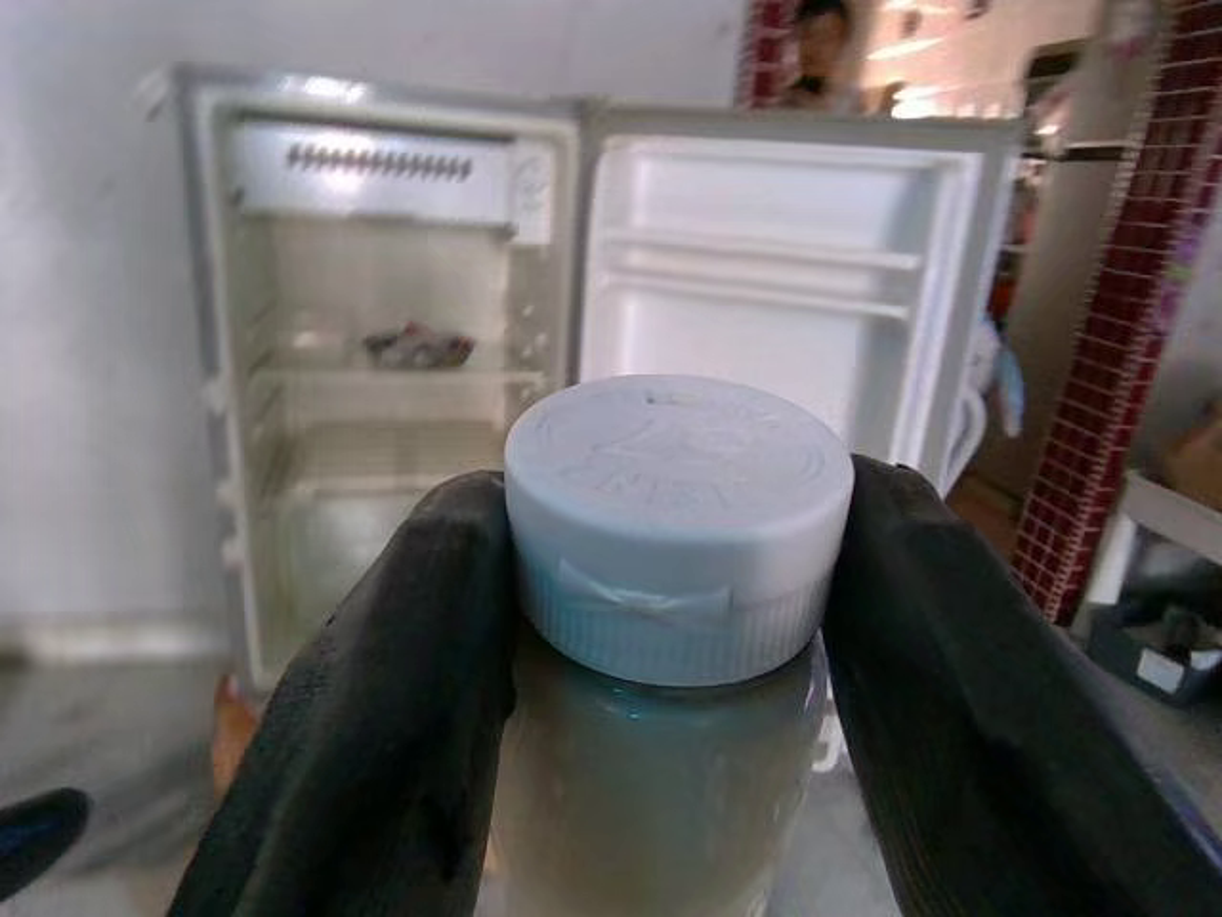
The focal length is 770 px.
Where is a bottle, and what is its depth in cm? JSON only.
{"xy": [680, 501], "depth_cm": 7.5}
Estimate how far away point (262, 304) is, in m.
0.879
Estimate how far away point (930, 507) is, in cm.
8.3
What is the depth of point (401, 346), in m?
1.007
